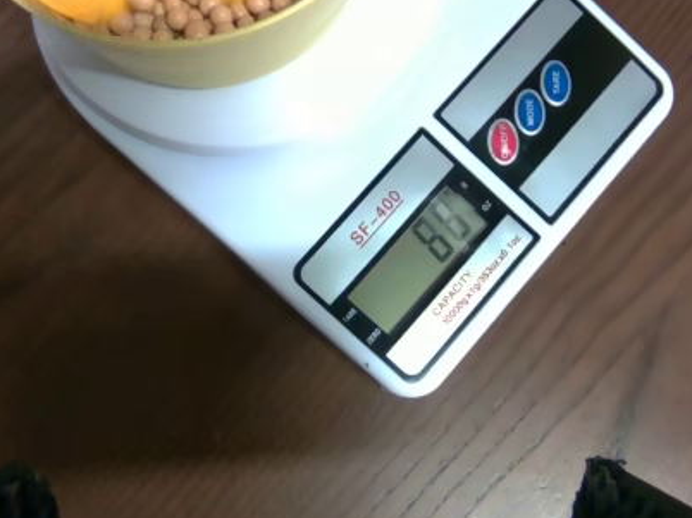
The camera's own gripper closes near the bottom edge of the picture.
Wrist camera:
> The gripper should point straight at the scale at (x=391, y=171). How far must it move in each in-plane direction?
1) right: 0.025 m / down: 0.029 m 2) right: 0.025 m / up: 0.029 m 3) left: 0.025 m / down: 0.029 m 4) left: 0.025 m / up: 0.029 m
2) right: 0.025 m / up: 0.029 m
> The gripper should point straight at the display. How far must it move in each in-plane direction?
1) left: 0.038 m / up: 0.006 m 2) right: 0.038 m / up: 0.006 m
2) right: 0.038 m / up: 0.006 m
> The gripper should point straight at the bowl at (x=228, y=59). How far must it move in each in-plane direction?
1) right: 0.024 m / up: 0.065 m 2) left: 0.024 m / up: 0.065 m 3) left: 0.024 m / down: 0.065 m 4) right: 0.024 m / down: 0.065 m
2) left: 0.024 m / up: 0.065 m
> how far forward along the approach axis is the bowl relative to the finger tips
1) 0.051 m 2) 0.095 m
2) 0.095 m
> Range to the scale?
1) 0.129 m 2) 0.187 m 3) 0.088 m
2) 0.187 m
